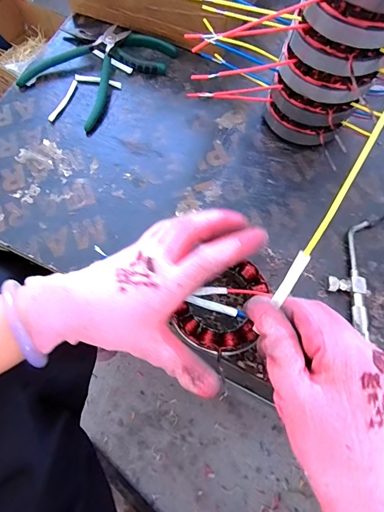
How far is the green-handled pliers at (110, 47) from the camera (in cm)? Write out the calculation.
Edge pixels: (16, 84), (176, 49)
Real size parallel to the image plane ≈ 21.0 cm
Size in the image = √((176 − 16)² + (84 − 49)²) = 164 px
Focal length ≈ 360 px
Distance = focal length × real size ÷ size in the image = 360 × 21.0 ÷ 164 = 46.1 cm
